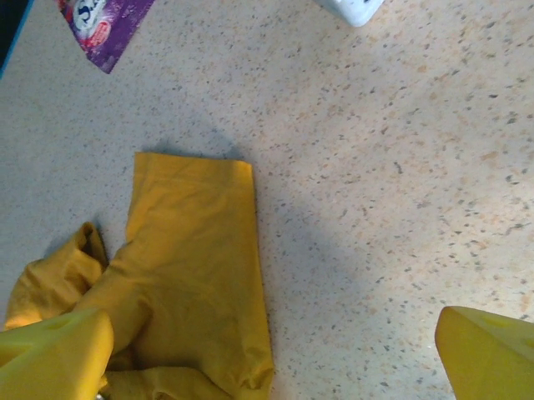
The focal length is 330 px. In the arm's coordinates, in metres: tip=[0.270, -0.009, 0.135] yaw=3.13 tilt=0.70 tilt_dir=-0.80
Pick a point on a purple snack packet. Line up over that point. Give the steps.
Purple snack packet: at (103, 25)
Spot straight below the gripper: (376, 262)
Gap right in the image ~ -0.240 m
Gap up in the image ~ 0.207 m
Image right, in the arm's axes = (cos(yaw), sin(yaw)) = (cos(3.13), sin(3.13)) = (-1.000, 0.012)
Image up, in the arm's axes = (-sin(yaw), cos(yaw)) = (-0.012, -1.000)
Move = gap right * image right + gap up * image up = -0.240 * (-1.000, 0.012) + 0.207 * (-0.012, -1.000) = (0.238, -0.210) m
Goal = tip + move = (0.270, -0.009) + (0.238, -0.210) = (0.508, -0.219) m
Length of the move = sqrt(0.238**2 + (-0.210)**2) = 0.317 m
Lined up before the move (within 0.02 m)? 0.317 >= 0.02, so no
